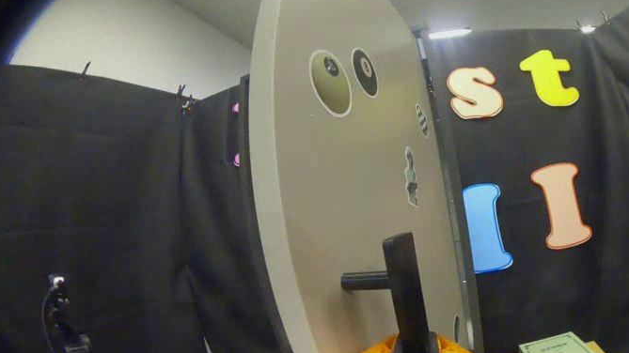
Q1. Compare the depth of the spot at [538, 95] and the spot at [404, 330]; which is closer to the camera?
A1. The spot at [404, 330].

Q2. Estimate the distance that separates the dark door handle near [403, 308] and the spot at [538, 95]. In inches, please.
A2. 42.8 inches.

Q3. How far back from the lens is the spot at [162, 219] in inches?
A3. 48.3 inches.

